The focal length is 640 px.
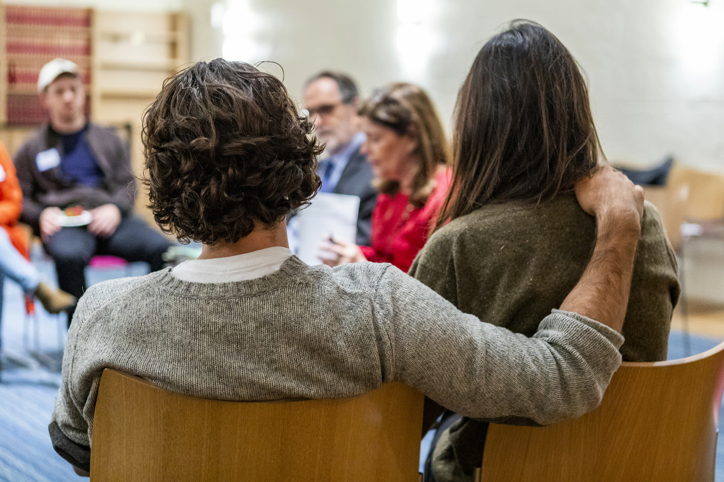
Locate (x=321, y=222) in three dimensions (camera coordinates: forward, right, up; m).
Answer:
(2.10, -0.13, 0.06)

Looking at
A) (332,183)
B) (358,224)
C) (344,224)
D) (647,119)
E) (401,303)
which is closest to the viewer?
(401,303)

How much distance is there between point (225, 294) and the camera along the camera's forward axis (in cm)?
87

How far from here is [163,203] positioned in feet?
3.01

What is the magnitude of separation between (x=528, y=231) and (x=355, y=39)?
17.4ft

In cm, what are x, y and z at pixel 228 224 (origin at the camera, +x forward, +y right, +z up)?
(89, -18, 2)

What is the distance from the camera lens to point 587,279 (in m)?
1.01

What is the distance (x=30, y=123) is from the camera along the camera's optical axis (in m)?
7.55

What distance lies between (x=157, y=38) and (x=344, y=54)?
330 centimetres

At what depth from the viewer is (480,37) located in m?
4.96

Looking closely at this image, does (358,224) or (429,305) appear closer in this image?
(429,305)

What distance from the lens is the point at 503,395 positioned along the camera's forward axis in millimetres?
881

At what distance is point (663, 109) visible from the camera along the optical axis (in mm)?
4270

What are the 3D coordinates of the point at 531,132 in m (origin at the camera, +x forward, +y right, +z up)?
(1.18, 0.31, 0.20)

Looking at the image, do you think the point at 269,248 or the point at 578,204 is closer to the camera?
the point at 269,248

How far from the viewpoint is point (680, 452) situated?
1015mm

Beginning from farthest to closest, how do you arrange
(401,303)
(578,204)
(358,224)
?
1. (358,224)
2. (578,204)
3. (401,303)

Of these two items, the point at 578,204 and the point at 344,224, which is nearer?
the point at 578,204

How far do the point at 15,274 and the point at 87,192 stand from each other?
2.59 feet

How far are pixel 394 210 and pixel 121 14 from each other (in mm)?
6900

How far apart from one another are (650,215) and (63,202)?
345 cm

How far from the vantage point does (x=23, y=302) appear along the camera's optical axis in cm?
479

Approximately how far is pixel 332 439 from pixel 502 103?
2.21ft
